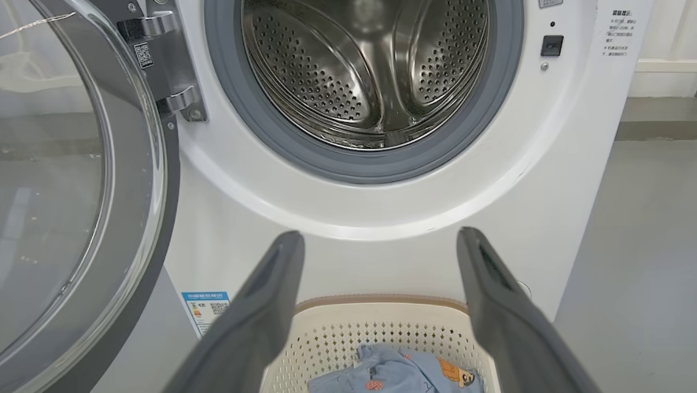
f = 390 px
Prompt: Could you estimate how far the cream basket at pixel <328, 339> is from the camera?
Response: 22.3 in

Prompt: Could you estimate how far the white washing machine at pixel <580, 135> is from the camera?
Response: 16.4 in

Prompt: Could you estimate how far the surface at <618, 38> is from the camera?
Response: 14.1 in

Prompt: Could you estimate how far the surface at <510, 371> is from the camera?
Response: 2.8 in

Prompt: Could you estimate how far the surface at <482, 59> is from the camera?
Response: 15.6 in

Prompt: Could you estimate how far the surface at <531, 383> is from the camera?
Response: 2.6 in

